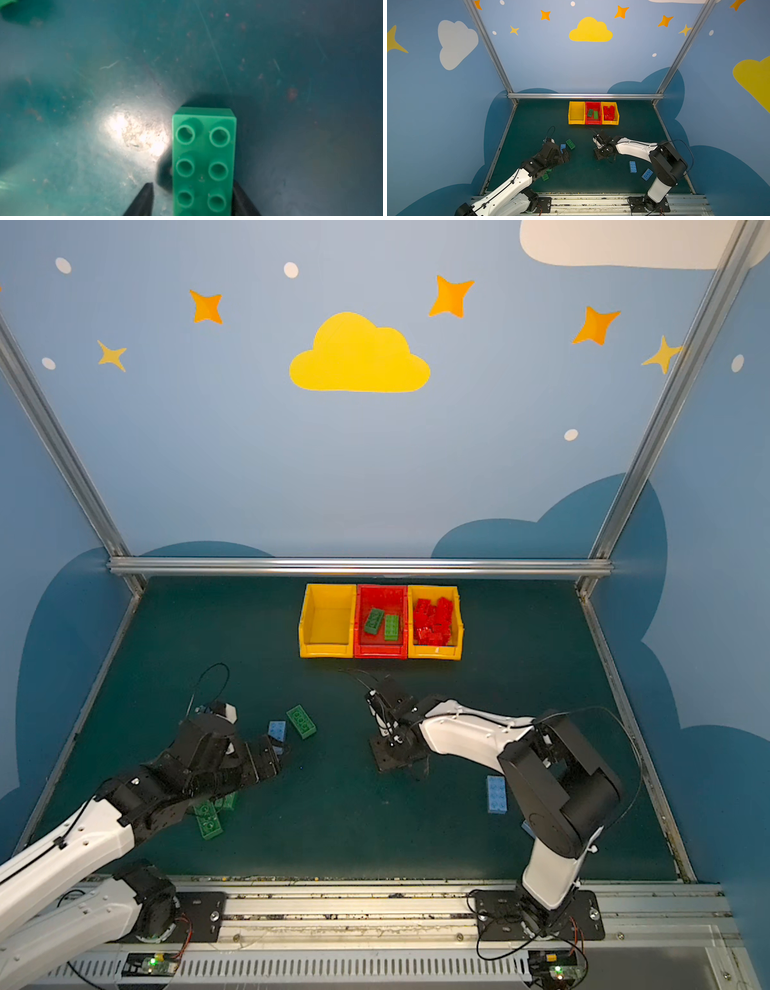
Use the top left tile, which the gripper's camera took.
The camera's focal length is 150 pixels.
Query: What move in the gripper's own frame would carry the fingertips to the green brick at (203, 170)?
Result: 1.0 centimetres to the right / 2.5 centimetres up / 0.7 centimetres back.
